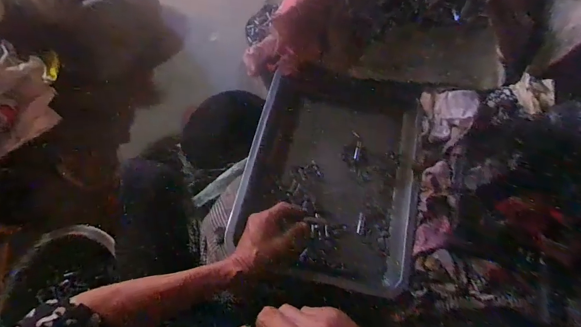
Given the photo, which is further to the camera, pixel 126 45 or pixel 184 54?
pixel 184 54

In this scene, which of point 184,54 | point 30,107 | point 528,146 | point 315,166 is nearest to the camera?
point 528,146

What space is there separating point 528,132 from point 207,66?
1.169 metres

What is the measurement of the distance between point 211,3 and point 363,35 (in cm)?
139.8

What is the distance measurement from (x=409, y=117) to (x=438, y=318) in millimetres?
334

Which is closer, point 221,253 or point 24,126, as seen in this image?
point 221,253

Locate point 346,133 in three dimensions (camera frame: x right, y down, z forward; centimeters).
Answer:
(10.5, -5.6, 65.8)

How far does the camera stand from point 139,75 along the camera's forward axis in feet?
3.847

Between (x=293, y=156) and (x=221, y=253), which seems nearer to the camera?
(x=221, y=253)

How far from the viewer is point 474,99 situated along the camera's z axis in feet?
1.934

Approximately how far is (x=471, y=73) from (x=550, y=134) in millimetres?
230

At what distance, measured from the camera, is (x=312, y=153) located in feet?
2.086

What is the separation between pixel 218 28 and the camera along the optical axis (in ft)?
4.341

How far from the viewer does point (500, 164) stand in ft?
1.705

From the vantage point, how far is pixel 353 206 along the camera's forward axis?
604 millimetres

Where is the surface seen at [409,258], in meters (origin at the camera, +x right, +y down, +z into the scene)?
(0.182, 0.144, 0.534)

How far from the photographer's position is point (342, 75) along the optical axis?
2.237 feet

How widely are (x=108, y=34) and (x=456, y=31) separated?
0.986 meters

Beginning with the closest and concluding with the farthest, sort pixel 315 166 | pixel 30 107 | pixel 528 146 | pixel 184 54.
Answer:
pixel 528 146, pixel 315 166, pixel 30 107, pixel 184 54

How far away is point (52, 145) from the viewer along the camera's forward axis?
1.043 metres

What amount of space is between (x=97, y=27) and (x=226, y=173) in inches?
28.70

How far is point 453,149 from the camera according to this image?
58.8 centimetres

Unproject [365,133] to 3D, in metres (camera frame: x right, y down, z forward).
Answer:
(0.140, -0.056, 0.654)
